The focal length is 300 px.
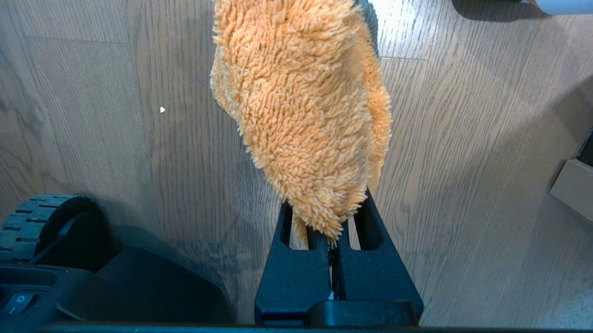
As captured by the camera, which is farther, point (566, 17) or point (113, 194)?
point (113, 194)

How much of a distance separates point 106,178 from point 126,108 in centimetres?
12.1

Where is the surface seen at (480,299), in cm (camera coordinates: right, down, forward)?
(33.3, 23.8, 53.4)

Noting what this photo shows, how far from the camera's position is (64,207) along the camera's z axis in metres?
0.396

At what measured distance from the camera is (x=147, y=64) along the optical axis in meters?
0.375

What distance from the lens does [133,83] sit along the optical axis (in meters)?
0.386

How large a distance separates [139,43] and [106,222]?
0.295m

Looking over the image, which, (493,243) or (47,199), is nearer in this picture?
(47,199)

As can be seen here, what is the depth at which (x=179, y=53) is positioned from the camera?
1.209 ft

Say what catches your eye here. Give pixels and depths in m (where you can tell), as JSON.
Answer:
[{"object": "box", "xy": [572, 187], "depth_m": 0.413}, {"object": "orange cloth", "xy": [301, 116]}]

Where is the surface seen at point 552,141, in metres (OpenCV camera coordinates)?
(0.358, -0.037, 0.411)

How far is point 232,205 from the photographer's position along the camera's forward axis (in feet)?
1.524

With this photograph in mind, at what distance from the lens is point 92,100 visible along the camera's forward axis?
1.303ft

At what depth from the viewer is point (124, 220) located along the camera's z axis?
18.94 inches

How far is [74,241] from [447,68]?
54.6 centimetres

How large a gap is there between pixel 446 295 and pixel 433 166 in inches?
10.40

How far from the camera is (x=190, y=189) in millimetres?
454

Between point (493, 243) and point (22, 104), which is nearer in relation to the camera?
point (22, 104)
